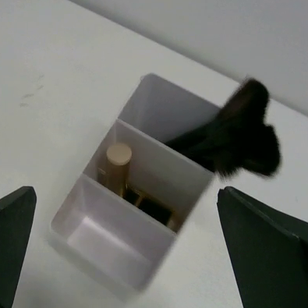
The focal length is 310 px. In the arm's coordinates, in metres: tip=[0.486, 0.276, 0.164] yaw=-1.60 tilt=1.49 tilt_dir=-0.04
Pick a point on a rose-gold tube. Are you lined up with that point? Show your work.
Rose-gold tube: at (117, 163)
Going straight down, the gripper lands at: (113, 281)
Error right in the picture ≈ -0.002 m
Error up in the picture ≈ 0.072 m
Picture right, in the arm's axes = (cos(yaw), sin(yaw)) = (cos(-1.60), sin(-1.60)) = (-0.029, -1.000)
Picture up, in the arm's axes = (-sin(yaw), cos(yaw)) = (1.000, -0.029)
Move = error right × picture right + error up × picture up = -0.002 × (-0.029, -1.000) + 0.072 × (1.000, -0.029) = (0.072, 0.000) m
Goal = tip + move = (0.486, 0.276) + (0.072, 0.000) = (0.558, 0.276) m
Length of the move = √(0.072² + 0.000²) = 0.072 m
Lined up (within 0.02 m)? 0.072 ≥ 0.02, so no
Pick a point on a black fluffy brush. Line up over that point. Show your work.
Black fluffy brush: at (236, 135)
Going straight down, the gripper lands at: (113, 281)
Error right in the picture ≈ 0.076 m
Error up in the picture ≈ 0.059 m
Picture right, in the arm's axes = (cos(yaw), sin(yaw)) = (cos(-1.60), sin(-1.60)) = (-0.029, -1.000)
Picture up, in the arm's axes = (-sin(yaw), cos(yaw)) = (1.000, -0.029)
Move = error right × picture right + error up × picture up = 0.076 × (-0.029, -1.000) + 0.059 × (1.000, -0.029) = (0.057, -0.078) m
Goal = tip + move = (0.486, 0.276) + (0.057, -0.078) = (0.543, 0.198) m
Length of the move = √(0.057² + (-0.078)²) = 0.097 m
Lined up before moving (within 0.02 m)? 0.097 ≥ 0.02, so no
